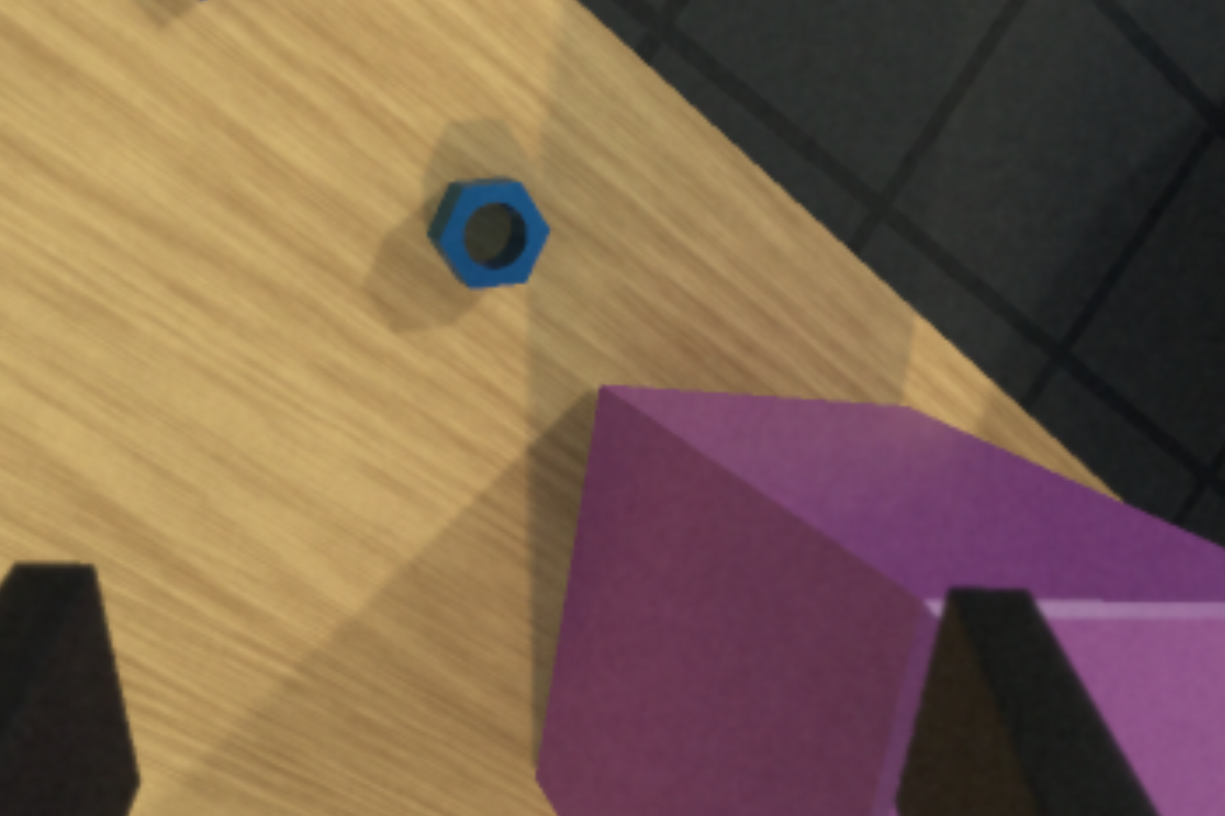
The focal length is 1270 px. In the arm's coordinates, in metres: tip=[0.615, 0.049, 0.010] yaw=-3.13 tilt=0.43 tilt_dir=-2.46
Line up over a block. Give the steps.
Block: at (799, 712)
Going straight down, the gripper lands at: (312, 384)
Error right in the image ≈ 0.038 m
Error up in the image ≈ -0.019 m
Image right, in the arm's axes = (cos(yaw), sin(yaw)) = (cos(-3.13), sin(-3.13)) = (-1.000, -0.012)
Image up, in the arm's axes = (-sin(yaw), cos(yaw)) = (0.012, -1.000)
Move = error right * image right + error up * image up = 0.038 * (-1.000, -0.012) + (-0.019) * (0.012, -1.000) = (-0.038, 0.019) m
Goal = tip + move = (0.615, 0.049) + (-0.038, 0.019) = (0.577, 0.068) m
Distance to move = sqrt((-0.038)^2 + 0.019^2) = 0.042 m
Lined up already (within 0.02 m)? 0.042 >= 0.02, so no
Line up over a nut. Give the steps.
Nut: at (512, 253)
Going straight down, the gripper lands at: (312, 384)
Error right in the image ≈ 0.026 m
Error up in the image ≈ 0.017 m
Image right, in the arm's axes = (cos(yaw), sin(yaw)) = (cos(-3.13), sin(-3.13)) = (-1.000, -0.012)
Image up, in the arm's axes = (-sin(yaw), cos(yaw)) = (0.012, -1.000)
Move = error right * image right + error up * image up = 0.026 * (-1.000, -0.012) + 0.017 * (0.012, -1.000) = (-0.026, -0.017) m
Goal = tip + move = (0.615, 0.049) + (-0.026, -0.017) = (0.589, 0.032) m
Distance to move = sqrt((-0.026)^2 + (-0.017)^2) = 0.031 m
Lined up already (within 0.02 m)? 0.031 >= 0.02, so no
